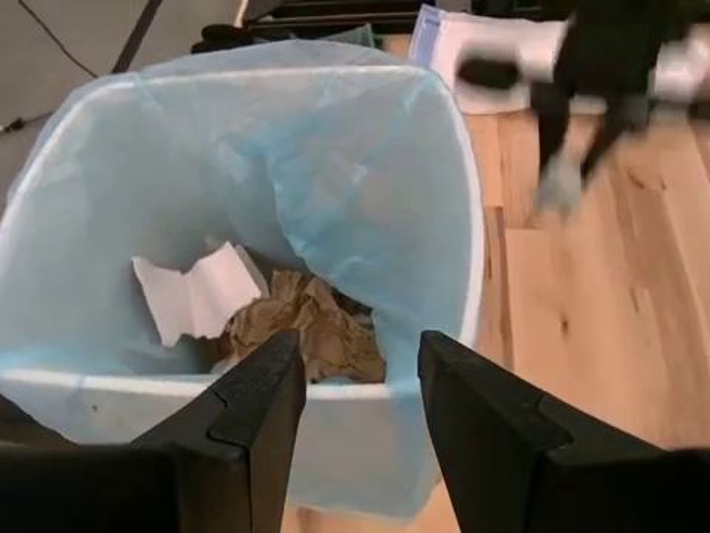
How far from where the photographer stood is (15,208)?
9.05 inches

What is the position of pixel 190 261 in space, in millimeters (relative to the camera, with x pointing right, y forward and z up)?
(-126, 358, 4)

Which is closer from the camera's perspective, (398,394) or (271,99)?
(398,394)

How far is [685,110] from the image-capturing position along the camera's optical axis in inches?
12.95

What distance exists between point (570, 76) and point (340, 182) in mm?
181

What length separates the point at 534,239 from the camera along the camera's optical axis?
0.541 metres

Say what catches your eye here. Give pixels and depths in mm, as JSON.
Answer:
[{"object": "light-blue bag", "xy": [336, 193], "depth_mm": 305}]

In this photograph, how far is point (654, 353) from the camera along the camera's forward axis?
0.467 m

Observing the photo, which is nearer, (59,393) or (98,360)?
(59,393)

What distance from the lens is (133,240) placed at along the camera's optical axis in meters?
0.313

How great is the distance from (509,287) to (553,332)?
0.061m

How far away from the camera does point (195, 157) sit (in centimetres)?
29.8

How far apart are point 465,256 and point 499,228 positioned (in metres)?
0.358

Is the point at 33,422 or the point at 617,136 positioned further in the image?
the point at 33,422

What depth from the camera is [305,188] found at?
0.307 m

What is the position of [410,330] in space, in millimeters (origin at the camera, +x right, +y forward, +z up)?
(31, 272, -36)

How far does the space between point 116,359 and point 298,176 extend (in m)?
0.154

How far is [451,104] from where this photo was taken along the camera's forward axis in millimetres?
243
